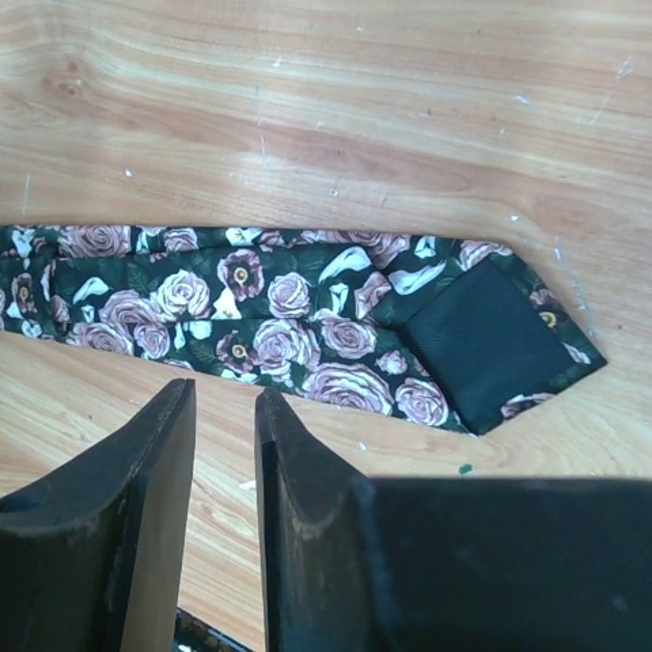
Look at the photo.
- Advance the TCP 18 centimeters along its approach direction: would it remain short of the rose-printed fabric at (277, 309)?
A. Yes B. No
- B. No
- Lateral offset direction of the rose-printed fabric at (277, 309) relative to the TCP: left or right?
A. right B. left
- A. right
